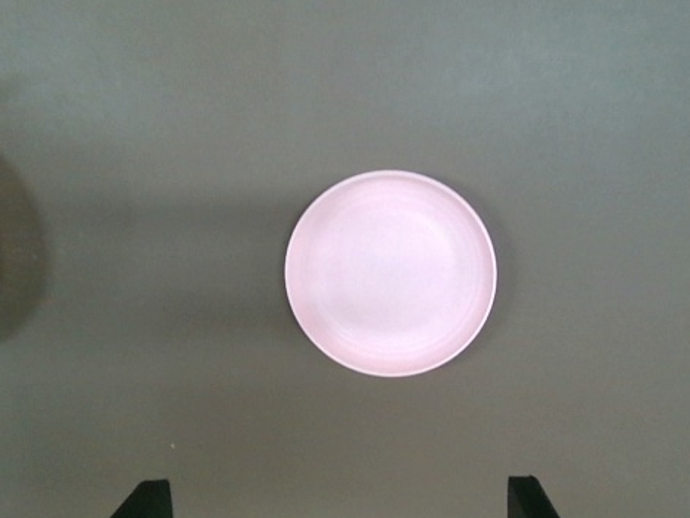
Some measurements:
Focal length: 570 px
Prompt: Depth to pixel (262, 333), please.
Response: About 584mm from the camera.

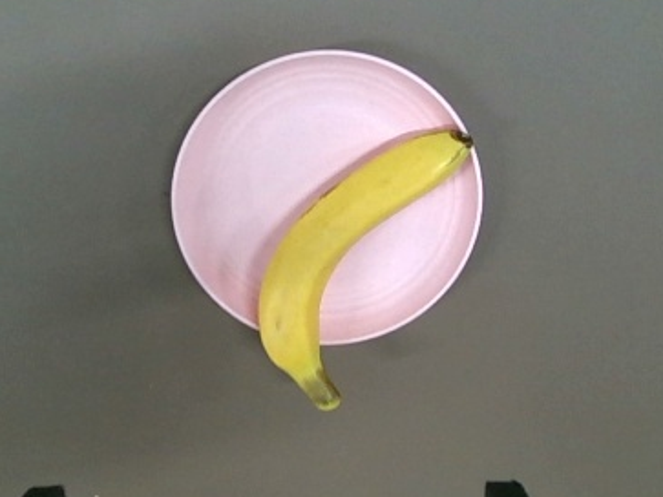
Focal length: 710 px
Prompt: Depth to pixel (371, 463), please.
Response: About 558mm from the camera.

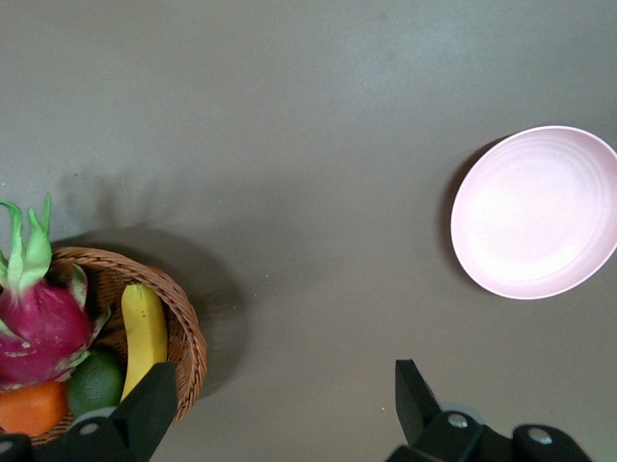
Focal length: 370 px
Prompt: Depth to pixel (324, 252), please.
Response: About 445mm from the camera.

